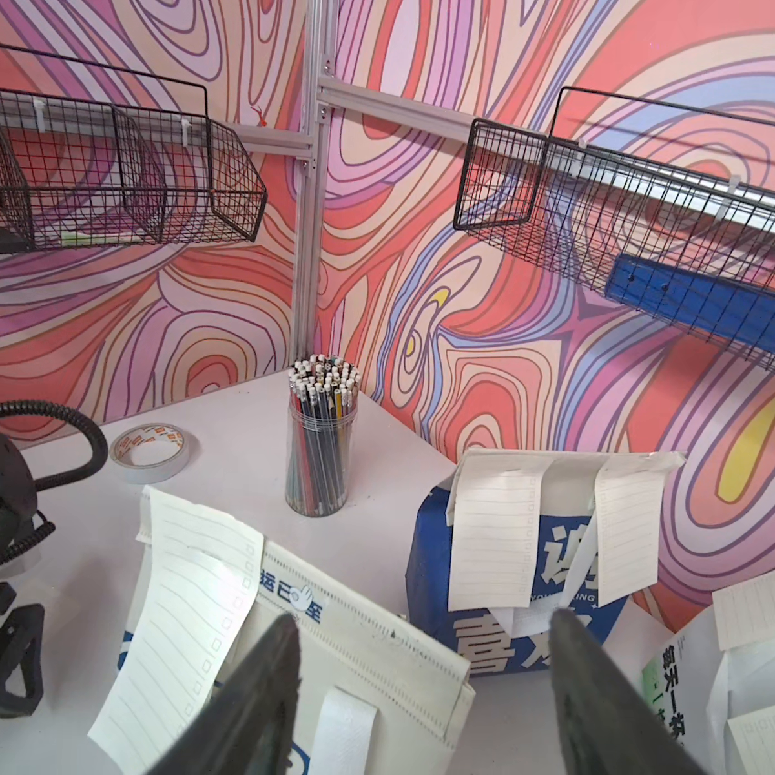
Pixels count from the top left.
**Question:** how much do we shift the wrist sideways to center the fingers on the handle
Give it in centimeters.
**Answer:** It's 4.1 cm left.

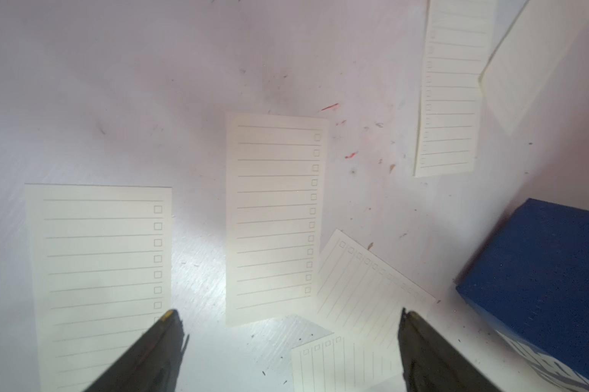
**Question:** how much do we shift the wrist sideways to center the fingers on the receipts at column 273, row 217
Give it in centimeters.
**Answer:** It's 1.0 cm left.

